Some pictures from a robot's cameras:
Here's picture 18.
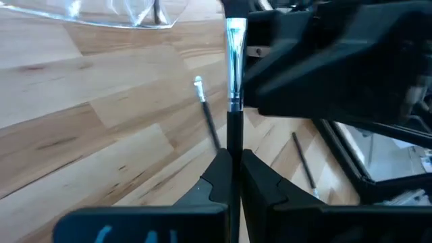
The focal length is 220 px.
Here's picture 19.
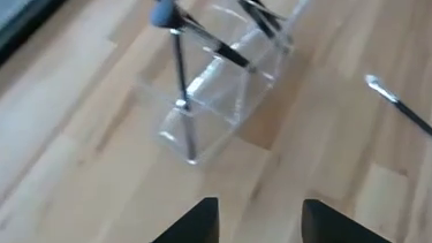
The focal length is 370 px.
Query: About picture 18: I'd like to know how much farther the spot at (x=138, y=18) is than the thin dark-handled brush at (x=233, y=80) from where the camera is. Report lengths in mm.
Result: About 174 millimeters.
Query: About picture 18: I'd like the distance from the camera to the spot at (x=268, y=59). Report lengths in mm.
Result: About 117 millimeters.
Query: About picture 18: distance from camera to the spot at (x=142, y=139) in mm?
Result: That's 213 millimeters.
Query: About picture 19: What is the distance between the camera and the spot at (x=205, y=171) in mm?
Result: The camera is 324 millimeters from the spot at (x=205, y=171).
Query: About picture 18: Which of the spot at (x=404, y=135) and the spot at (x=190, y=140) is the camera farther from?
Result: The farther one is the spot at (x=404, y=135).
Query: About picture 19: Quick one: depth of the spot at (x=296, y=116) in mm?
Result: I'd say 360 millimeters.
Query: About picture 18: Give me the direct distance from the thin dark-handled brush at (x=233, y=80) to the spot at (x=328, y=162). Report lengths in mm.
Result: Roughly 443 millimeters in a straight line.
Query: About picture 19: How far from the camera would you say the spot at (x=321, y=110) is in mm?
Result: I'd say 363 millimeters.
